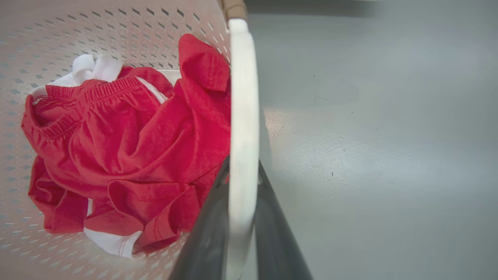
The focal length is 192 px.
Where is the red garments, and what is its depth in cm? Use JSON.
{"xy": [128, 155], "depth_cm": 17.0}
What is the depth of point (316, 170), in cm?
22.5
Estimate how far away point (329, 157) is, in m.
0.225
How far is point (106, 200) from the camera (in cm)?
20.7
